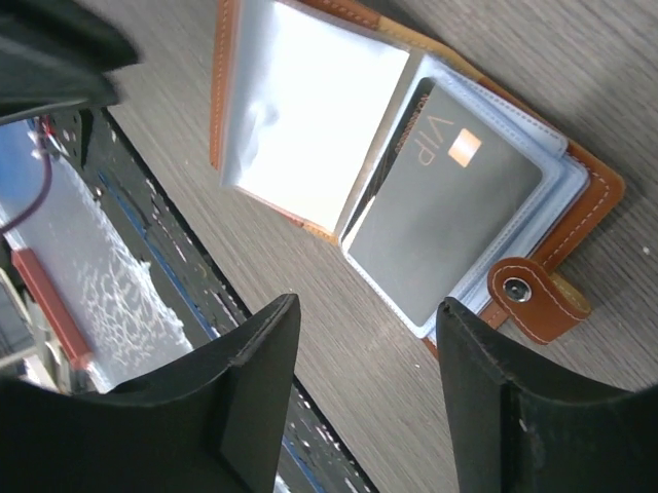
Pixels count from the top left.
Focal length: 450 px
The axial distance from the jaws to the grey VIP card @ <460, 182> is 3.6 cm.
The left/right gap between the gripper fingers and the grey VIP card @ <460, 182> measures 3.3 cm right.
